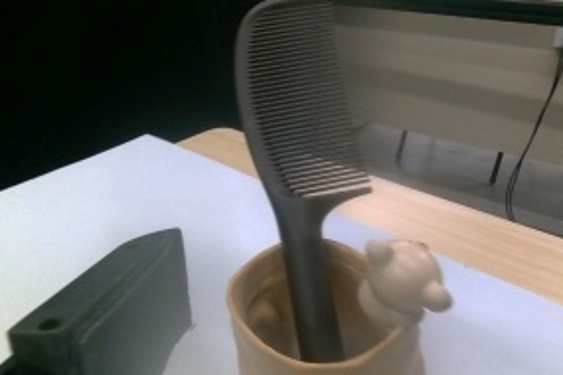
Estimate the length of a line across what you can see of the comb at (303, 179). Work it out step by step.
Physical size ≈ 4.4 cm
Opposite edges: (266, 187), (363, 167)
Apparent size = √((363 - 266)² + (187 - 167)²) = 99 px
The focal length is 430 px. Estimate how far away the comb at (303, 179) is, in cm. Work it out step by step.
Depth = focal length × physical size / apparent size = 430 × 4.4 / 99 = 19.1 cm
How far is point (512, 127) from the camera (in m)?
1.342
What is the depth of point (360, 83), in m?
1.618
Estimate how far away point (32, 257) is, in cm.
31.7
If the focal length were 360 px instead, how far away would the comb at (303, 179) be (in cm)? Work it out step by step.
Depth = focal length × physical size / apparent size = 360 × 4.4 / 99 = 16.0 cm
